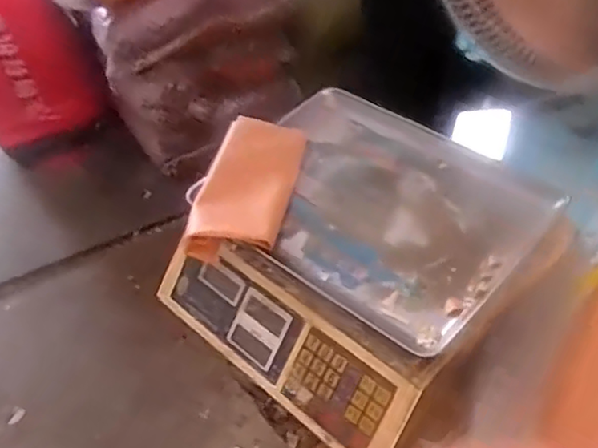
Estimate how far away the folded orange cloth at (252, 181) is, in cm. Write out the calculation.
Opposite edges: (262, 121), (211, 262)
Actual size ~ 15.9 cm
Size in pixels = sqrt((262 - 211)**2 + (262 - 121)**2) = 150 px
Focal length ~ 620 px
Depth = focal length * actual size / size in pixels = 620 * 15.9 / 150 = 65.7 cm
